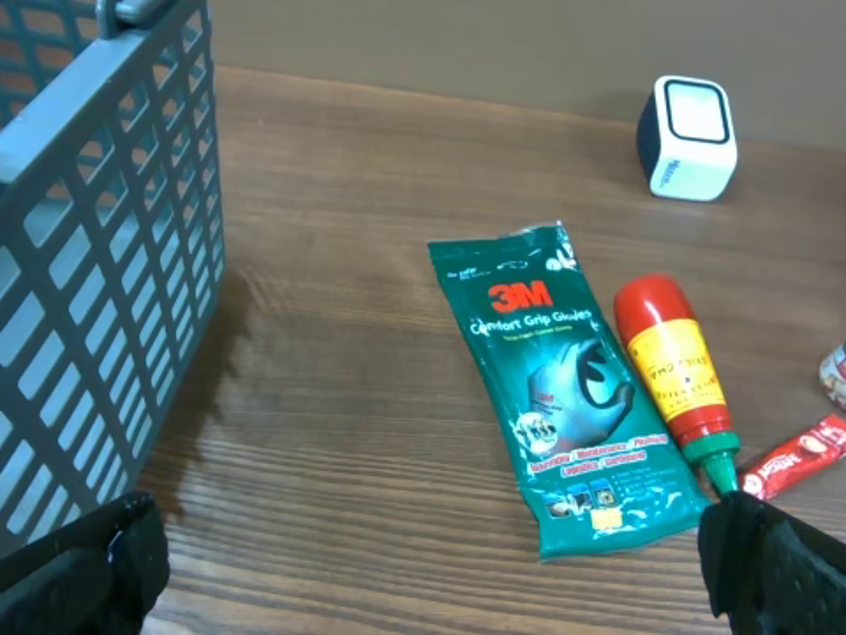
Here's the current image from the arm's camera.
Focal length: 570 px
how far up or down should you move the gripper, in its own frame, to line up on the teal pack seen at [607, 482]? Down 20.3cm.
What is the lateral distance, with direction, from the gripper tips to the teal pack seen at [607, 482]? Right 11.3cm.
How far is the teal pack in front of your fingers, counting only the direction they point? Approx. 23.4cm.
